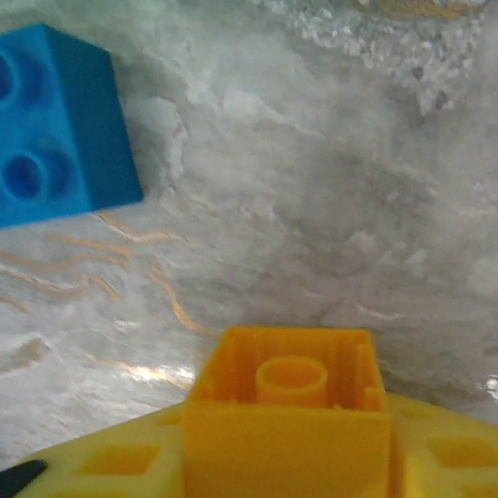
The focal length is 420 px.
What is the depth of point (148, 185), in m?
0.091
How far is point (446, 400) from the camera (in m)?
0.091
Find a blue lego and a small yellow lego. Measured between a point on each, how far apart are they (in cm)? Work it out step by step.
Blue lego: pixel (25, 128), depth ≈ 7.2 cm
Small yellow lego: pixel (288, 411), depth ≈ 6.4 cm
Gap across the image ≈ 6.5 cm
Depth gap = 7.2 - 6.4 = 0.8 cm
Distance = sqrt(gap across the image^2 + depth gap^2) = sqrt(6.5^2 + 0.8^2) = 6.5 cm
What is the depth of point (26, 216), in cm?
7.6
